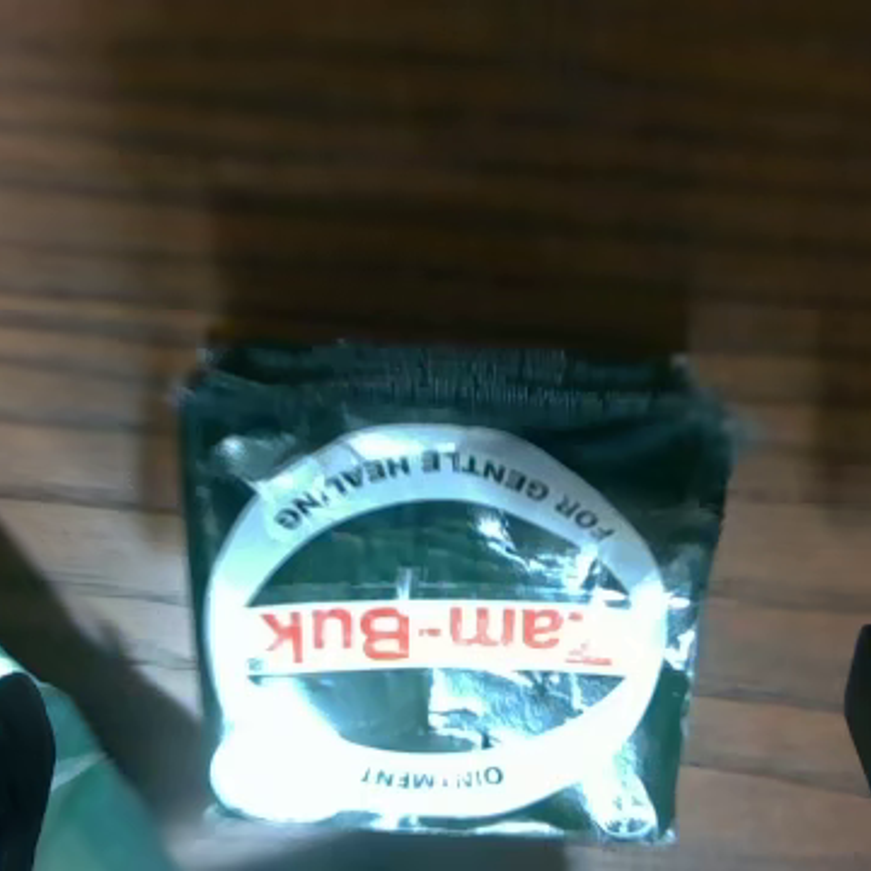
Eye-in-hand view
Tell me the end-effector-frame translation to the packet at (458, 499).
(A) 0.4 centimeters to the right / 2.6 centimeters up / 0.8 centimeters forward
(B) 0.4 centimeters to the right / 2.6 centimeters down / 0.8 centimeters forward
A
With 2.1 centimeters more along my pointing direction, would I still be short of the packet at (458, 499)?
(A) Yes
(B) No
B
